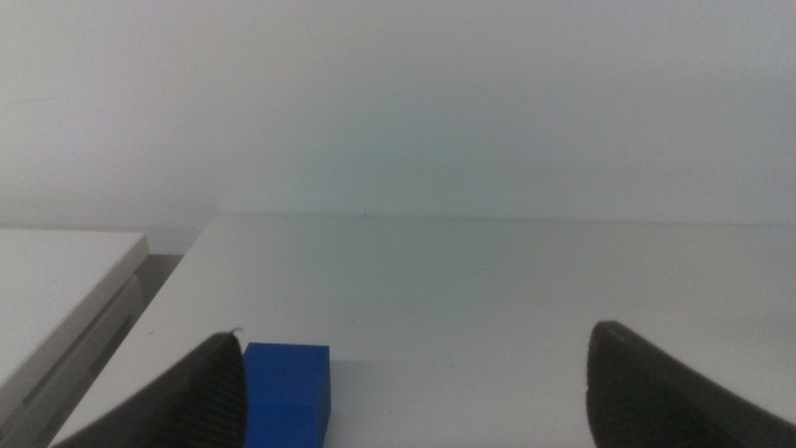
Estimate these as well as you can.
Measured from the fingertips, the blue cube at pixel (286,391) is 211 millimeters away.
